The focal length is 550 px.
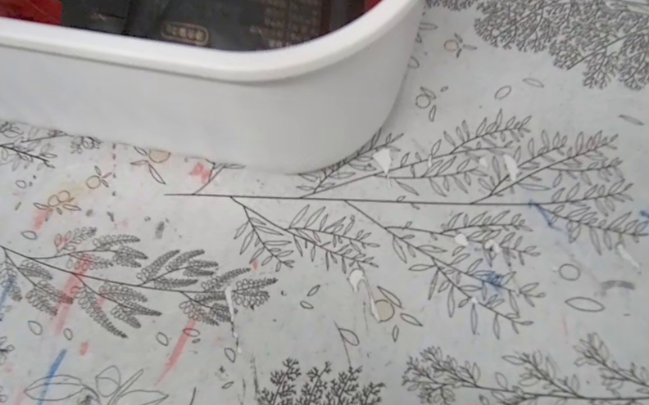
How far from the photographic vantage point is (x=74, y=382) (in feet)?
0.583

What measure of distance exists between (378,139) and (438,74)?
0.037m

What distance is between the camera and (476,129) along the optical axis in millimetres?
216

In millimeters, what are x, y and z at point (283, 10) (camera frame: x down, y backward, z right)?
(-57, -193, -14)

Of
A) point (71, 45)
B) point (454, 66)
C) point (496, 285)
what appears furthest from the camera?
point (454, 66)

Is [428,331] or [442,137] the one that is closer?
[428,331]

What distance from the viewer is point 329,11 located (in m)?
0.197

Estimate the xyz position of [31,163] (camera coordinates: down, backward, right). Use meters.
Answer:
(-0.014, -0.228, -0.120)

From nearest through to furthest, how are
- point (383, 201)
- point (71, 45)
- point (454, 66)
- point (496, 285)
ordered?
point (71, 45) < point (496, 285) < point (383, 201) < point (454, 66)

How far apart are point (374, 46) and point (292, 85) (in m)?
0.025

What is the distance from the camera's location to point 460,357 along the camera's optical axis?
17.2cm

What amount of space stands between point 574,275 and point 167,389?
13.9cm

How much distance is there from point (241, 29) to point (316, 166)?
0.048 meters

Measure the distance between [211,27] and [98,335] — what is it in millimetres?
103

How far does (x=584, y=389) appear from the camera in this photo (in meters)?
0.163

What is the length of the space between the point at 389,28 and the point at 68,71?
99 millimetres

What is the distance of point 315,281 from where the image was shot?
18.9 cm

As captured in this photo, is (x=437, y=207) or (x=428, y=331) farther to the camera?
(x=437, y=207)

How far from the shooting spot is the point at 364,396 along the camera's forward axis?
168 mm

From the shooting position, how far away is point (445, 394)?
16.6 centimetres

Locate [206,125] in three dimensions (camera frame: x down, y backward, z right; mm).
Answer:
(-22, -184, -39)

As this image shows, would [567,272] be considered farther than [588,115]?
No

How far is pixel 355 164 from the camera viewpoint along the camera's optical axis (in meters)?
0.213
